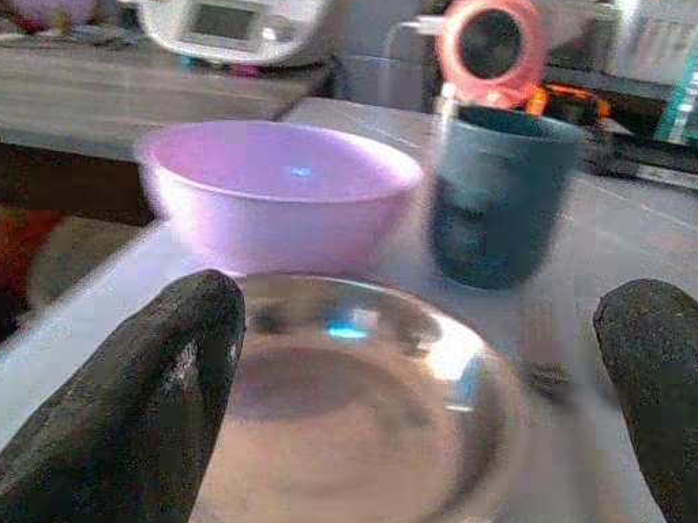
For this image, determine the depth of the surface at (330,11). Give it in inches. 33.4 in
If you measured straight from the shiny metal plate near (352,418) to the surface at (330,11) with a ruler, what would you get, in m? 0.775 m
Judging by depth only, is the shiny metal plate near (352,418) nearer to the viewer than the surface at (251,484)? No
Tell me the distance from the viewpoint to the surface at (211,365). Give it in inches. 3.3 in
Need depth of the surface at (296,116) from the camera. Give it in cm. 66.5 cm
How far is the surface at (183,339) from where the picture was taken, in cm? 7.4 cm
